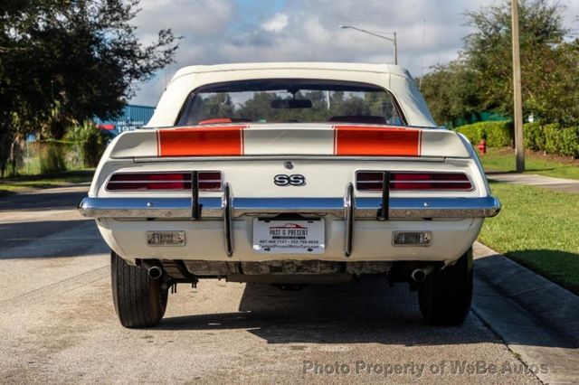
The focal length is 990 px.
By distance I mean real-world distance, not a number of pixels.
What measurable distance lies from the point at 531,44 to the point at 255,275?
3784 cm

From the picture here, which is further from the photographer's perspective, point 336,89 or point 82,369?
point 336,89

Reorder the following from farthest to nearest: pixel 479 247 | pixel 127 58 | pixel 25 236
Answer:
pixel 127 58 > pixel 25 236 > pixel 479 247

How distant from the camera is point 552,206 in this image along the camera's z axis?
15.3 meters

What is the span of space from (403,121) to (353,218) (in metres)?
1.67

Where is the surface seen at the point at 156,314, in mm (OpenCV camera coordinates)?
(-844, 781, 6293)

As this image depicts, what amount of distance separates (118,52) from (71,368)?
33272 millimetres

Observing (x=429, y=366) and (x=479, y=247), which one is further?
(x=479, y=247)

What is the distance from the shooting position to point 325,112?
6.93 metres

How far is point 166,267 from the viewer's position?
5.86 meters

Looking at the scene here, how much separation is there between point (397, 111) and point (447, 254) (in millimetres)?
1617

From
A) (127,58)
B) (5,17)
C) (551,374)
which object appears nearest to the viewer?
(551,374)

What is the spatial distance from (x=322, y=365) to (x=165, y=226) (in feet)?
3.79

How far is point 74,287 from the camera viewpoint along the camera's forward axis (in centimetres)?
822

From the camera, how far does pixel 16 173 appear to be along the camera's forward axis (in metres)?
37.3

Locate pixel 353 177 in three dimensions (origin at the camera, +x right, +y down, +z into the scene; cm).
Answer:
(35, -8, 546)

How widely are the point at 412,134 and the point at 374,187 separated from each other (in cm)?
36

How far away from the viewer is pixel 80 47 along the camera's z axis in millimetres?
33531

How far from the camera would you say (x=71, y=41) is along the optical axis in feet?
109

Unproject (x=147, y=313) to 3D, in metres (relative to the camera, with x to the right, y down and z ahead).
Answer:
(-0.89, 0.76, 6.19)

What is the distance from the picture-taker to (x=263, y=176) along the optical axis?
5461 mm

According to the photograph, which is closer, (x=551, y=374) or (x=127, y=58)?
(x=551, y=374)

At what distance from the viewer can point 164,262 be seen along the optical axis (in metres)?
5.80
